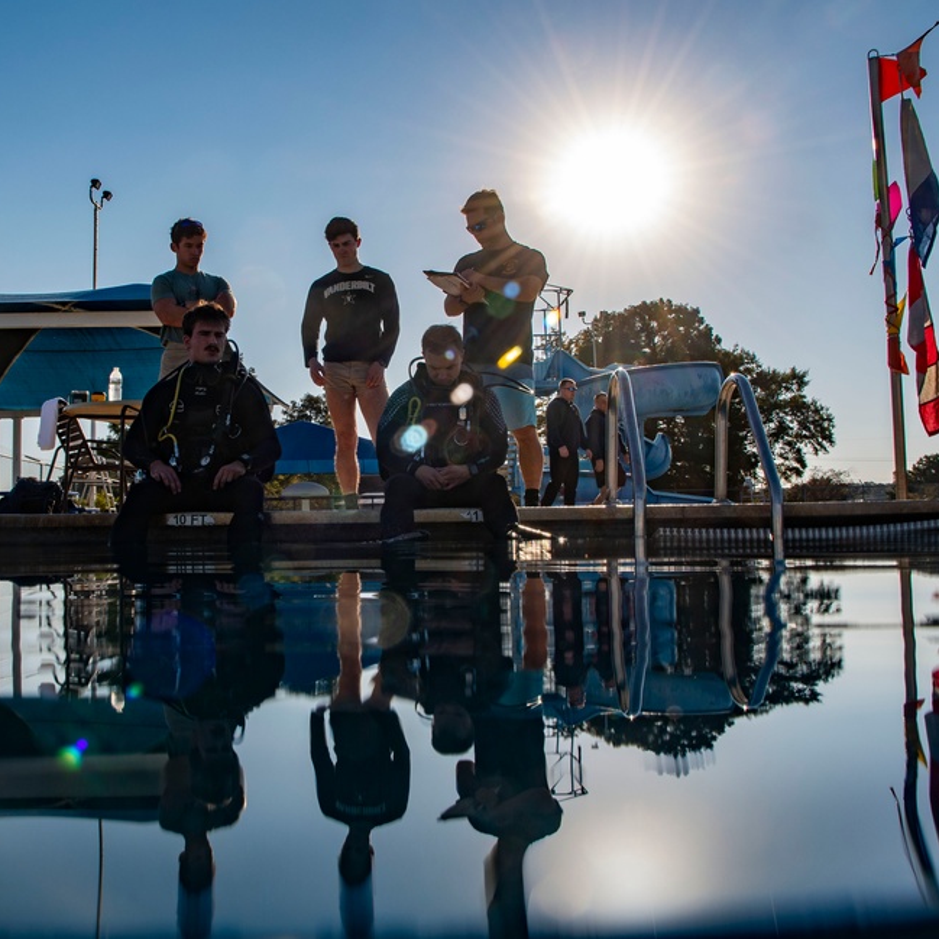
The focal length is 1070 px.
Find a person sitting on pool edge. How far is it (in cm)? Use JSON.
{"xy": [200, 442], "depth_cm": 480.6}
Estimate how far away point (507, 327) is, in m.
5.596
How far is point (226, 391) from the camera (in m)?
4.902
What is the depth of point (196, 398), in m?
4.869
